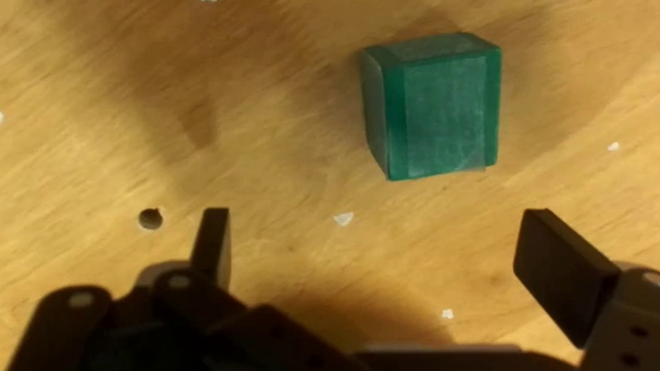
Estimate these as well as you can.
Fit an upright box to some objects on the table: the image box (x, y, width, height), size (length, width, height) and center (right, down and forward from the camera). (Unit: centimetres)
- green cube: [361, 33, 141, 147], [3.9, 3.7, 3.4], [3.0, -2.9, 18.1] cm

